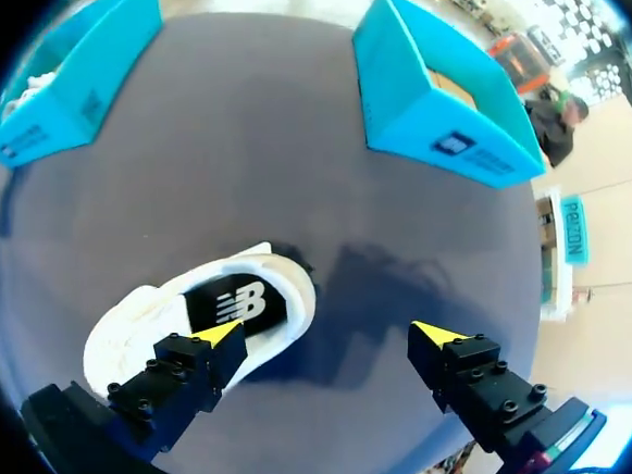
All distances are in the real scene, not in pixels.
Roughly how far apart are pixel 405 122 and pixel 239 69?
0.250m

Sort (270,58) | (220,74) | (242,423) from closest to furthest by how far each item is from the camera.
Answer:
1. (242,423)
2. (220,74)
3. (270,58)

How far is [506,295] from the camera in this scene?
367 millimetres

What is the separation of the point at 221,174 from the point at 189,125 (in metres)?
0.088

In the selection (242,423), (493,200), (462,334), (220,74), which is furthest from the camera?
(493,200)

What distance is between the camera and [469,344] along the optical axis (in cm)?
6.9

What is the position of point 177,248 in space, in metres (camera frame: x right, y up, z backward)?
(-0.151, -0.012, -0.218)

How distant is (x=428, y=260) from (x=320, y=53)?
1.275ft

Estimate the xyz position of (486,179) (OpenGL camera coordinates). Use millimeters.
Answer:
(343, 119, -358)

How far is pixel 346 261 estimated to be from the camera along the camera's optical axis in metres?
0.270

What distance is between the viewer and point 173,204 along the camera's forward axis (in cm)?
22.1

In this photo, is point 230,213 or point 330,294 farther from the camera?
point 330,294

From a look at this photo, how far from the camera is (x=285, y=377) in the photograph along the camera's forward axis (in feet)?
0.757

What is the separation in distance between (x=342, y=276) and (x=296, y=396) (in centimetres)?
16.2

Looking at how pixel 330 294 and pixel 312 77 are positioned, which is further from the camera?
pixel 312 77

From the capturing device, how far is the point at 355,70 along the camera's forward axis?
320mm

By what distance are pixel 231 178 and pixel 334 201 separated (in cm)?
12.6

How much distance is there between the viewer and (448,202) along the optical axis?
33.4cm

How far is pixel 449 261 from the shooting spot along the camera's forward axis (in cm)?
31.9

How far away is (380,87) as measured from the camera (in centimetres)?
25.5

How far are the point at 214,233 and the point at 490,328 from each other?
1.683 feet

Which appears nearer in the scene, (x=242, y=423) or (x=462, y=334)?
(x=242, y=423)

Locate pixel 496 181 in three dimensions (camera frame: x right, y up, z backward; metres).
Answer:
(0.370, 0.119, -0.354)
